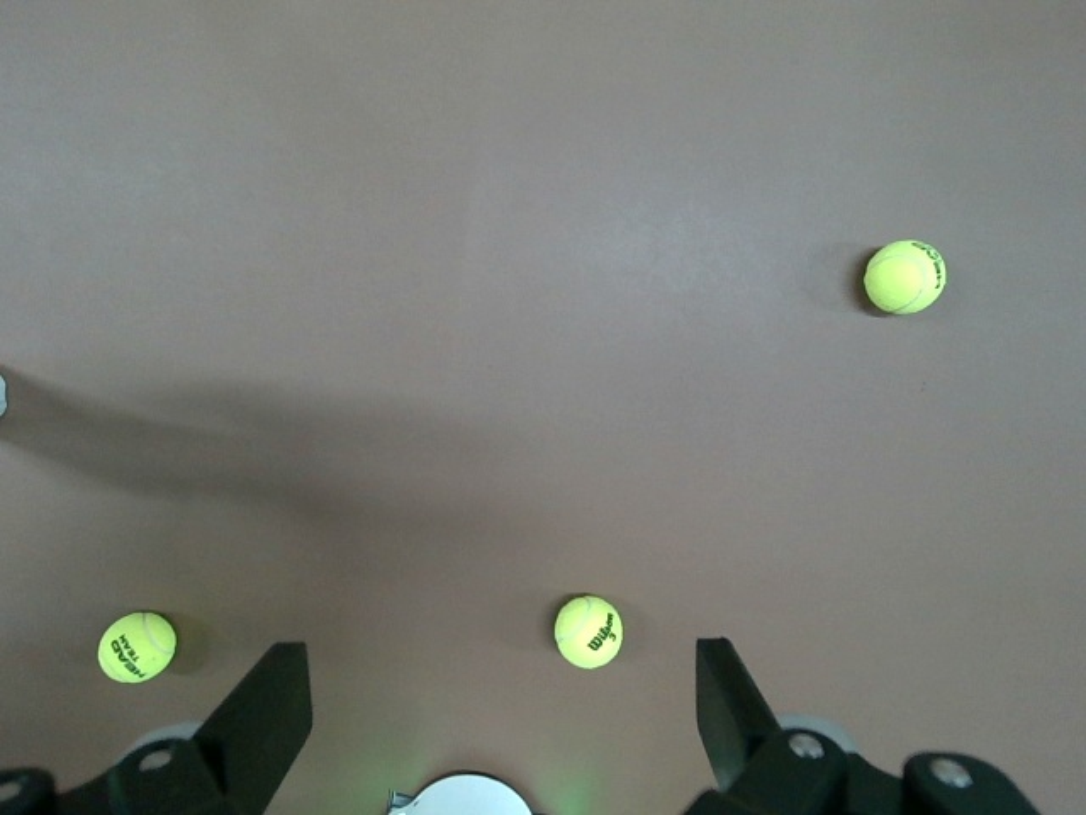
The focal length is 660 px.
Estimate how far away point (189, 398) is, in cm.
66.5
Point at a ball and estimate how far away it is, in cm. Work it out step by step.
Pixel: (589, 623)
Edges: (588, 596), (588, 668)
Span in the image = 668 - 596 = 72 px
True span ≈ 6.7 cm
Depth = focal length × true span / span in the image = 660 × 6.7 / 72 = 61.4 cm
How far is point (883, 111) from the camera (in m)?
0.615
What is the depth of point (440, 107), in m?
0.620
